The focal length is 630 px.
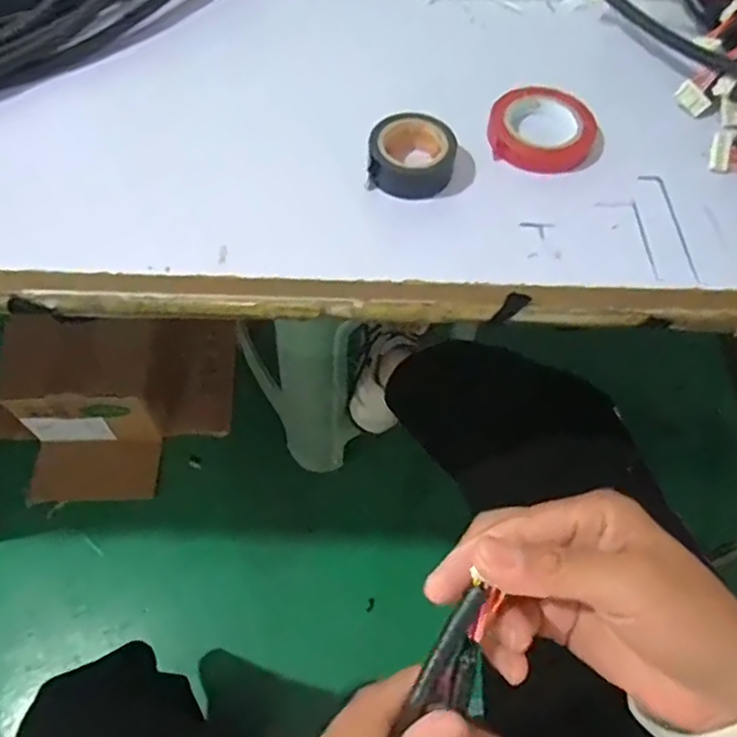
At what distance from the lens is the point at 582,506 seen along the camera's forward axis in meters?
0.253

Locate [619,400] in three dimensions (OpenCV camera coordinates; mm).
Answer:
(429, 54, 1079)

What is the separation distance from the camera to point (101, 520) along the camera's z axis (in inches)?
40.74

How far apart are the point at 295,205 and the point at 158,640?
0.739 metres

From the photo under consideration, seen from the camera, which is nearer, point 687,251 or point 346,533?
point 687,251

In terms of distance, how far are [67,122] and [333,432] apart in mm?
660

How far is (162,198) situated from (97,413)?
0.636m

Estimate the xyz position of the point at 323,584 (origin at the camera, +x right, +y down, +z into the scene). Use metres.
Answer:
(-0.070, 0.338, 0.986)

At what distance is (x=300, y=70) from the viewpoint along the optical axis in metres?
0.463

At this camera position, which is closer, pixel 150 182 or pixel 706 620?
pixel 706 620

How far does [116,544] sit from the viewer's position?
39.67 inches

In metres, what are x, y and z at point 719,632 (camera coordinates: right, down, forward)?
(0.122, 0.092, 0.219)

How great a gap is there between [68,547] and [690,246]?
3.289 ft

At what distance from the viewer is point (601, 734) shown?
1.126ft

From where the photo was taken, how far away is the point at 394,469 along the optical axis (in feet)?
3.321

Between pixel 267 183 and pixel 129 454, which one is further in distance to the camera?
pixel 129 454

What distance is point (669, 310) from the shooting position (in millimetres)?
325

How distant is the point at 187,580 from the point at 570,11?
907mm

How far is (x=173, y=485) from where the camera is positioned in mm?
1059

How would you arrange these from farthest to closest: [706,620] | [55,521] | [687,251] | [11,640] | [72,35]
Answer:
1. [55,521]
2. [11,640]
3. [72,35]
4. [687,251]
5. [706,620]

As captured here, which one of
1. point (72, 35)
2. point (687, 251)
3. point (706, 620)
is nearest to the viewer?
point (706, 620)

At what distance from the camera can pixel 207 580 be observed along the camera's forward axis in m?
0.991

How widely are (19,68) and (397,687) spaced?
15.77 inches
